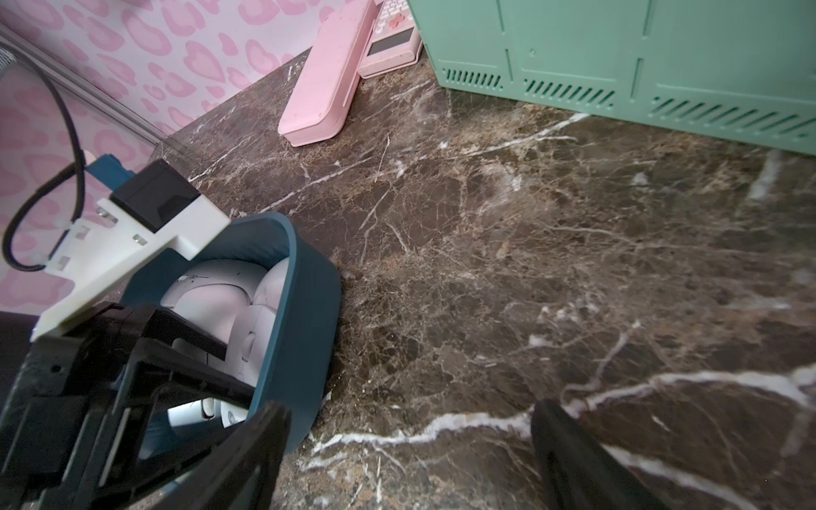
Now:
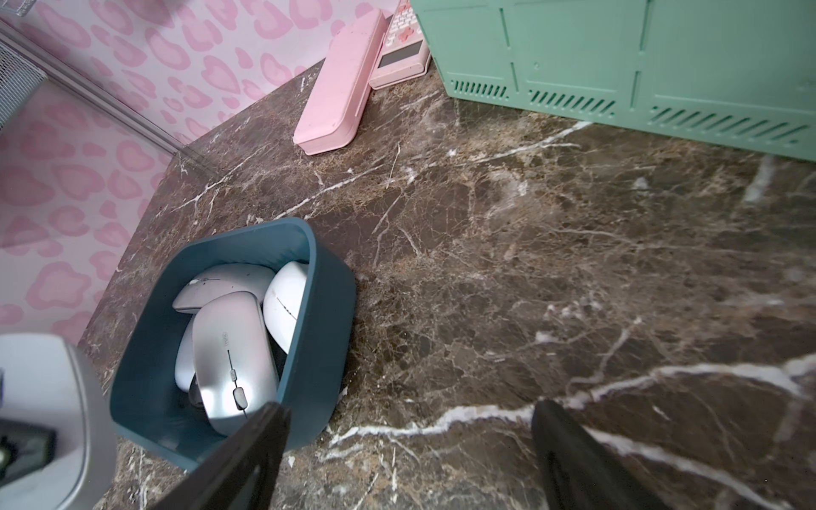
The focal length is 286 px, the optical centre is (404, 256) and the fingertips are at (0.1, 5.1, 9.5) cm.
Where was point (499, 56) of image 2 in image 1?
[493, 42]
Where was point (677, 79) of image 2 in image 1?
[681, 67]
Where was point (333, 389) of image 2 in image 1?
[316, 394]
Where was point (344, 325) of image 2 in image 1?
[328, 326]
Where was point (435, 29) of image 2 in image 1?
[427, 14]
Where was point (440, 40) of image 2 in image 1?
[431, 25]
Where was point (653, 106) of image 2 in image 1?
[655, 96]
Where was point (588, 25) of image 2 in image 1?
[589, 7]
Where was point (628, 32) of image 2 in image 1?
[631, 15]
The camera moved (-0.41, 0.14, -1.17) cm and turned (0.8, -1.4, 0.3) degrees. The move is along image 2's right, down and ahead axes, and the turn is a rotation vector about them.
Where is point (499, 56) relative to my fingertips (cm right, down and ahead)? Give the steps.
In image 1: (493, 42)
Lens distortion: small
With the camera's turn undone = (493, 42) rotated by (-0.8, 1.4, -0.3) degrees = (499, 46)
Parallax in y = 46 - 56 = -10 px
Pixels from centre = 46 - 256 = -210 px
Depth = (focal length · move down - pixels from centre · move ahead) / parallax = (286 · 0.14 - (-210) · (-1.17)) / (-10) = (40.04 - 245.7) / (-10) = -205.66 / (-10) = 20.6 cm
Right of the camera ≈ 6.8 cm
Down from the camera ≈ -13.4 cm
Offset = (right, down, depth) - fingertips = (6.8, -13.4, 20.6) - (0.1, 5.1, 9.5) = (6.7, -18.5, 11.1) cm
Between the fingers? no
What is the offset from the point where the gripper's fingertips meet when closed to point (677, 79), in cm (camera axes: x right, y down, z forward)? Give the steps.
In image 1: (681, 67)
Lens distortion: small
With the camera's turn undone = (681, 67) rotated by (-0.8, 1.4, -0.3) degrees = (691, 67)
Parallax in x = 691 - 677 = 14 px
Pixels from centre = 691 - 404 = 287 px
Depth = (focal length · move right - pixels from centre · move ahead) / parallax = (286 · (-0.41) - 287 · (-1.17)) / 14 = (-117.26 - (-335.79)) / 14 = 218.53 / 14 = 15.6 cm
Right of the camera ≈ 14.9 cm
Down from the camera ≈ -9.0 cm
Offset = (right, down, depth) - fingertips = (14.9, -9.0, 15.6) - (0.1, 5.1, 9.5) = (14.8, -14.1, 6.1) cm
Between the fingers? no
